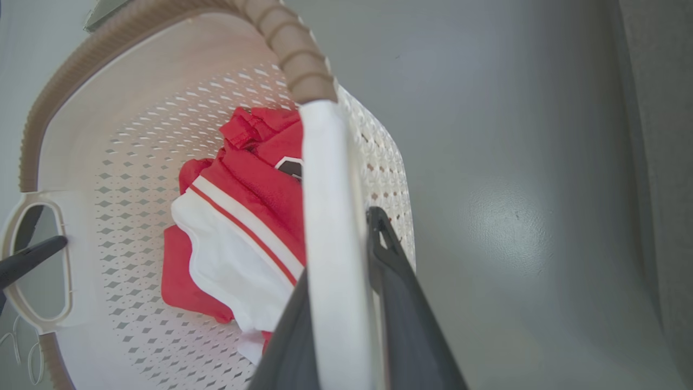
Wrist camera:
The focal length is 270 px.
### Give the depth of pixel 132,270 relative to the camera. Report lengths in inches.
It's about 9.0 inches away.

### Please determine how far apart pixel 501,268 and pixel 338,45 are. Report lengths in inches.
Looks like 15.9 inches.

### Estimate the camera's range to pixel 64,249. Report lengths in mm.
It's about 197 millimetres away.

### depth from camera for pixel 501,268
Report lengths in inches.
Depth: 12.0 inches.

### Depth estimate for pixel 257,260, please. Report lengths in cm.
Maybe 16.5 centimetres.

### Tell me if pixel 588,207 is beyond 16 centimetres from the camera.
yes

